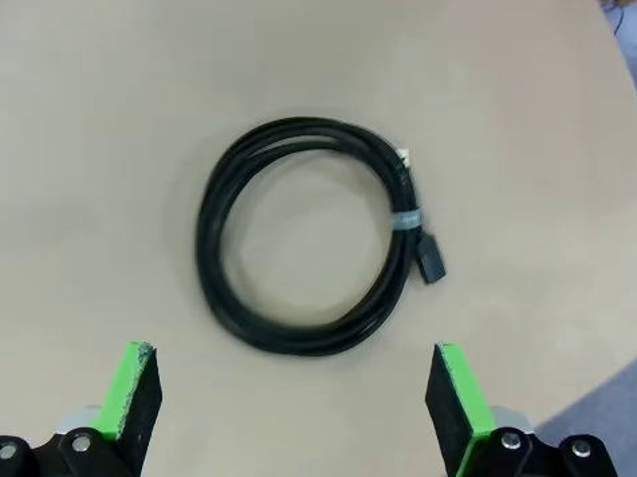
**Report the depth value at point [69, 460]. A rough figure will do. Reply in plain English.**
The camera sees point [69, 460] at a depth of 8 centimetres.

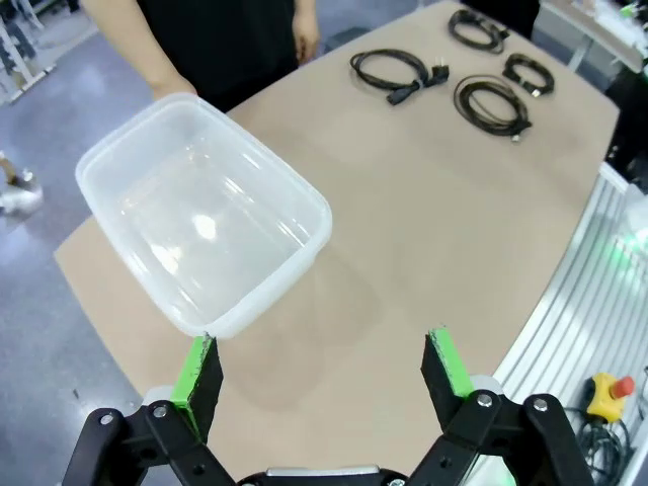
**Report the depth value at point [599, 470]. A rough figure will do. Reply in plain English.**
The camera sees point [599, 470] at a depth of 47 centimetres.

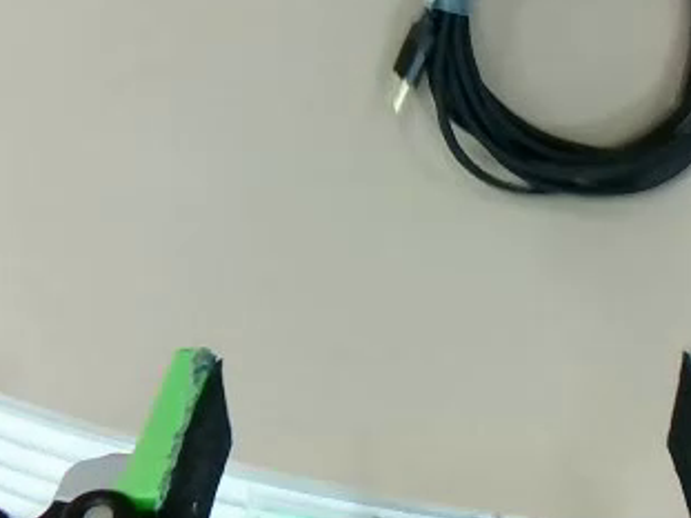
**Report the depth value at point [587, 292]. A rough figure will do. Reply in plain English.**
The camera sees point [587, 292] at a depth of 35 centimetres.

